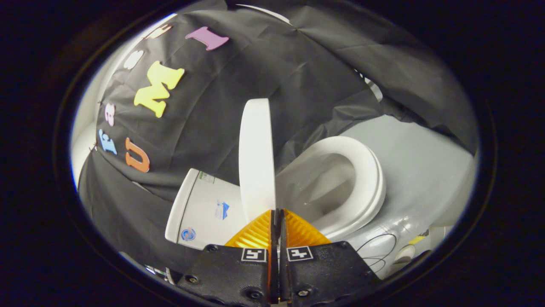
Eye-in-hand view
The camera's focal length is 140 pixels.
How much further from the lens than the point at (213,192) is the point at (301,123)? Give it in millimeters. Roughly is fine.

534

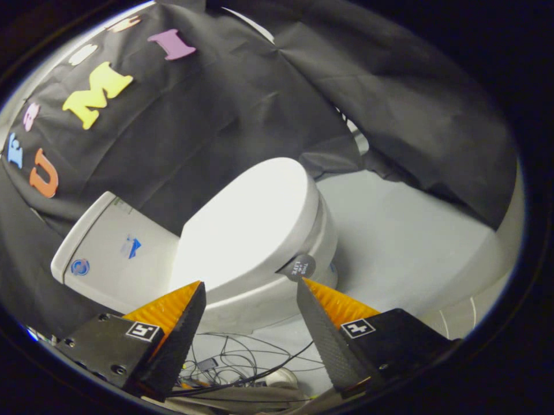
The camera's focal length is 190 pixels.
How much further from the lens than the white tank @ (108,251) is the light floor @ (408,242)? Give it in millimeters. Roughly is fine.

174

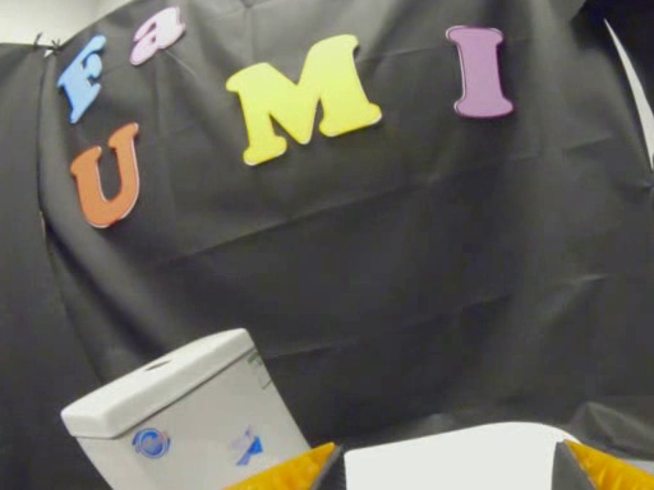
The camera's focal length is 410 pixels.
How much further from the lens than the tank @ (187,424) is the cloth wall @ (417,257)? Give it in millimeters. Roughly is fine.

572

